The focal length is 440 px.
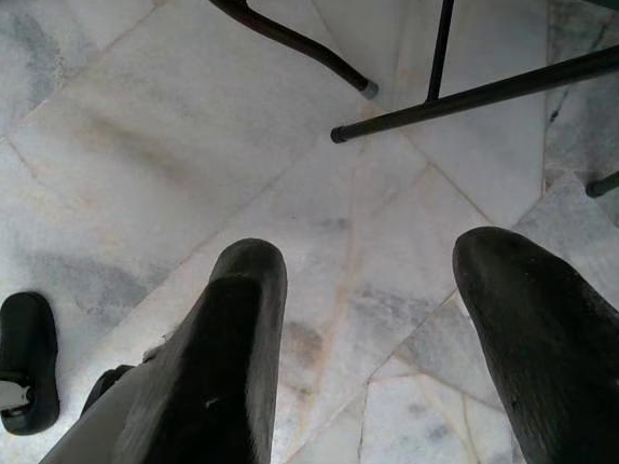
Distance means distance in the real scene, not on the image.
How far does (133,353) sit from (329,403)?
29.4 cm

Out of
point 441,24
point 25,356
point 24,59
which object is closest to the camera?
point 441,24

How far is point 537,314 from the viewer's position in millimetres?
68

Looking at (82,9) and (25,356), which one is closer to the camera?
(25,356)

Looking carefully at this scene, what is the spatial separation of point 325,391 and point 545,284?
620mm

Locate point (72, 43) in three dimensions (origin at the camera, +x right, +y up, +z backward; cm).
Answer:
(-35.9, 28.6, -67.4)

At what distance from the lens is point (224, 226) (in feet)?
2.160

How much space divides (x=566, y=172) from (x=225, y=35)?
22.97 inches

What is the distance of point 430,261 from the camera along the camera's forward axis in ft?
2.199

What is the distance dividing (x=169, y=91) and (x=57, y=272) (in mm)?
314

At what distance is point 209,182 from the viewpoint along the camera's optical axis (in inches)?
26.08

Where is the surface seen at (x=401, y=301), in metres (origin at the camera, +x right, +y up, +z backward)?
(0.141, -0.105, -0.664)

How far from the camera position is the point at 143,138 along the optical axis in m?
0.664

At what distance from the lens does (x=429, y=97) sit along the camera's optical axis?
526 mm

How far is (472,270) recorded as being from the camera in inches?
3.63

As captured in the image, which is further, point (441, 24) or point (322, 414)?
point (322, 414)

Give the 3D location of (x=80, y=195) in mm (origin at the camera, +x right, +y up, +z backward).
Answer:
(-337, 54, -654)

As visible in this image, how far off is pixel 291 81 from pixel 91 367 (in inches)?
20.29

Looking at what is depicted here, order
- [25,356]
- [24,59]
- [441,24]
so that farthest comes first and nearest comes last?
1. [24,59]
2. [25,356]
3. [441,24]

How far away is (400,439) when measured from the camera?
0.648 m

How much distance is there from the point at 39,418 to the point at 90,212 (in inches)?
11.34

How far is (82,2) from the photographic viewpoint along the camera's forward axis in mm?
681
